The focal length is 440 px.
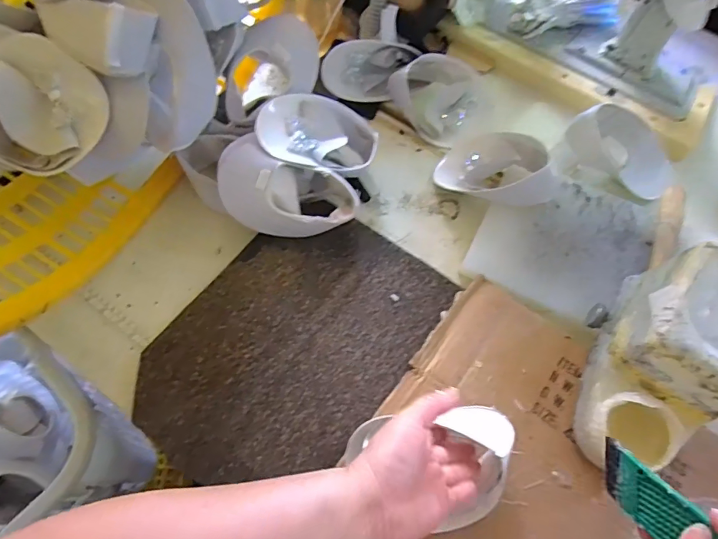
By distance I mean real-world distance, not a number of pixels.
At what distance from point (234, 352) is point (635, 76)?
0.756 m

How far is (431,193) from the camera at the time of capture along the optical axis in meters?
0.619

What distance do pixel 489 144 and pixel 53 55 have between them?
0.511 metres

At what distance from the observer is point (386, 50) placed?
2.137 feet

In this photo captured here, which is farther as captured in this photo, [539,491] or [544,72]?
[544,72]

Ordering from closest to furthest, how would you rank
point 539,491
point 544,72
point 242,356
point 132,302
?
point 539,491, point 242,356, point 132,302, point 544,72

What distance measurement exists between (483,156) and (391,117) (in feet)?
0.520

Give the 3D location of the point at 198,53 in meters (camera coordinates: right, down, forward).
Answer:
(-0.157, -0.210, 0.430)

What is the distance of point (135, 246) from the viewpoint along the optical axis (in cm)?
56.6

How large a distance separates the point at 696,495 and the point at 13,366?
0.987 meters

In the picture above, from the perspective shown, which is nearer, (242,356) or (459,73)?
(242,356)

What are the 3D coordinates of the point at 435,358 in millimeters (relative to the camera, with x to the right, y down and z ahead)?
(85, 98, 489)

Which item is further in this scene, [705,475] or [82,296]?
[82,296]

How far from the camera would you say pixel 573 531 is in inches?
16.52

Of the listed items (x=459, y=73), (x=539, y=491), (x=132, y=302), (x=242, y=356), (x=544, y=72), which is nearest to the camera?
(x=539, y=491)

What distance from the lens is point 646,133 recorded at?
0.639 meters

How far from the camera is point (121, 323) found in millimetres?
527

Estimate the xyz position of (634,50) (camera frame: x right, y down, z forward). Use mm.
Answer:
(442, -350, 707)

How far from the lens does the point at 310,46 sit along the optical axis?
0.599 m

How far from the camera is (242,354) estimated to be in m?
0.496

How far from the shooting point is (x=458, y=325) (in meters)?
0.506

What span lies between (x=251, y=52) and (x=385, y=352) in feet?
1.427

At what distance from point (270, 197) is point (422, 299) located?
0.218 metres
